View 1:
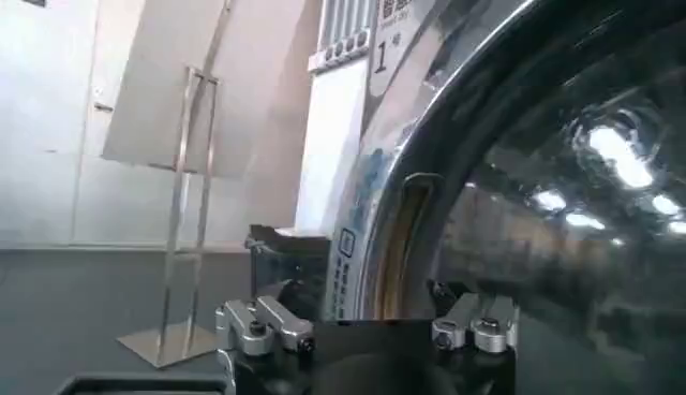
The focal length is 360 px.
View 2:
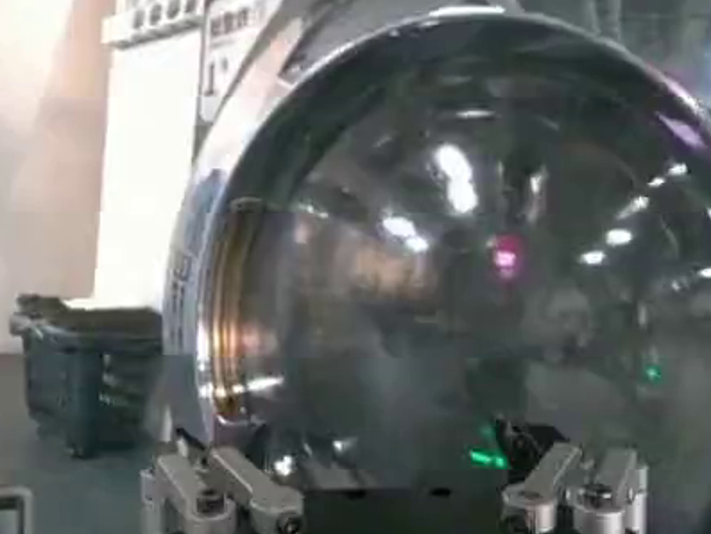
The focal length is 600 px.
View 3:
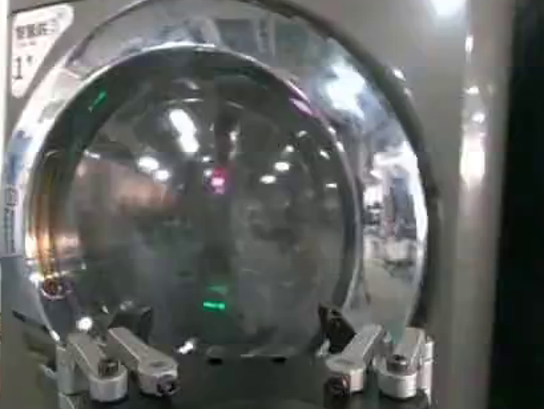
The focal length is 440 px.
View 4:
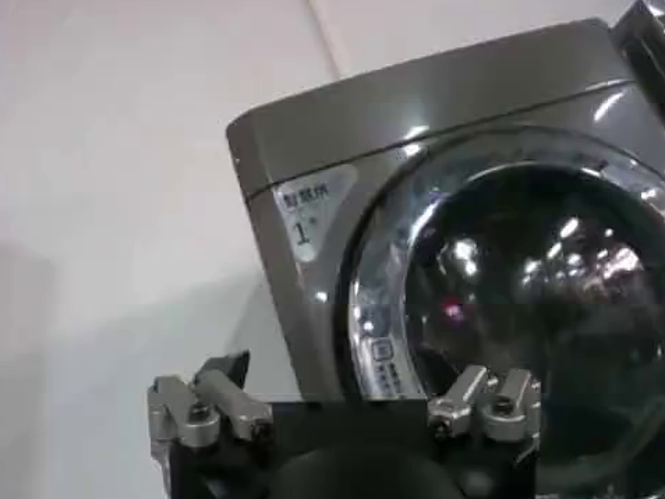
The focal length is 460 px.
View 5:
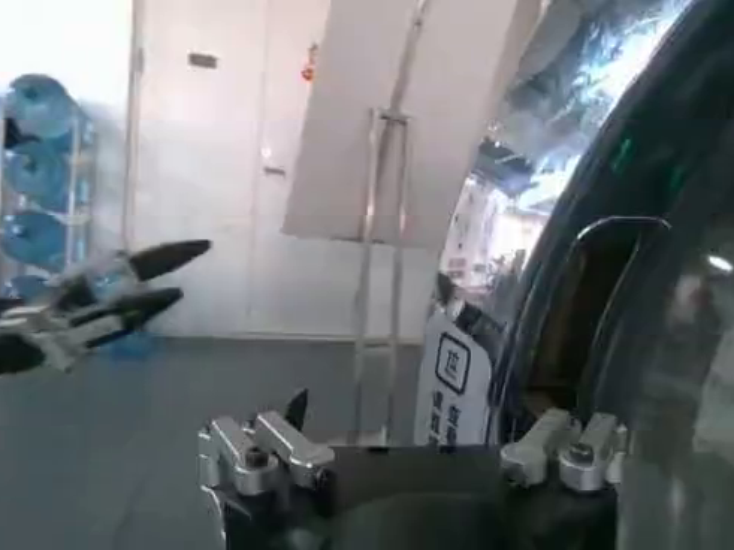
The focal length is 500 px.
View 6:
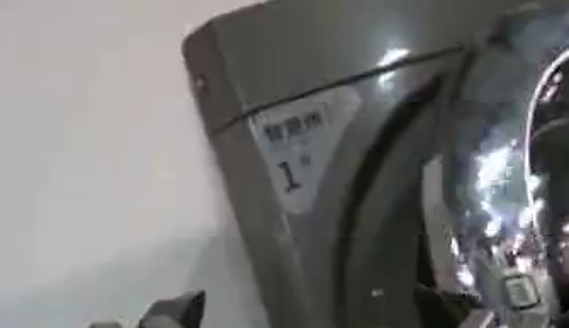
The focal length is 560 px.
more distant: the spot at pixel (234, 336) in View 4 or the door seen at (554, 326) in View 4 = The spot at pixel (234, 336) in View 4
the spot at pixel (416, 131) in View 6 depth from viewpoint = 61 cm
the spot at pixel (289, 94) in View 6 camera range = 63 cm
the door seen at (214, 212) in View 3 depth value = 58 cm
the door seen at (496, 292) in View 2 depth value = 46 cm
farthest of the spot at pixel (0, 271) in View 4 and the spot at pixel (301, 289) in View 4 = The spot at pixel (0, 271) in View 4
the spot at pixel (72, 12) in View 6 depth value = 156 cm
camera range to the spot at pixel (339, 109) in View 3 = 48 cm
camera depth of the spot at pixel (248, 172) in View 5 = 339 cm
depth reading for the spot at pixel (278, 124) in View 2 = 49 cm
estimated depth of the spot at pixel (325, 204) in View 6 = 59 cm
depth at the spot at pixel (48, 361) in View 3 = 57 cm
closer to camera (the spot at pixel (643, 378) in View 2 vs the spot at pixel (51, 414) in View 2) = The spot at pixel (643, 378) in View 2
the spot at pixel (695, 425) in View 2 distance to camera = 36 cm
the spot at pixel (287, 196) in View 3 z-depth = 55 cm
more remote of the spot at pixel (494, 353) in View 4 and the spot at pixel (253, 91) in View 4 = The spot at pixel (253, 91) in View 4
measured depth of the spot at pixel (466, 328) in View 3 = 46 cm
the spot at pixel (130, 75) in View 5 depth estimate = 305 cm
